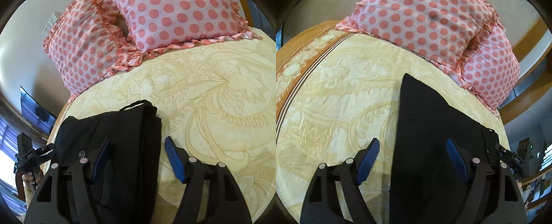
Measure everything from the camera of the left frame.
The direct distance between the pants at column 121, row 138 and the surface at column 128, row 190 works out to 6.3 cm.
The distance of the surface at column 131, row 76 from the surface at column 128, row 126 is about 18.3 cm.
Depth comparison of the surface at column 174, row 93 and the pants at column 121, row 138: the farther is the surface at column 174, row 93.
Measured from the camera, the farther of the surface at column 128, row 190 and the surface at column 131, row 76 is the surface at column 131, row 76.
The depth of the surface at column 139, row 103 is 19.2 cm.
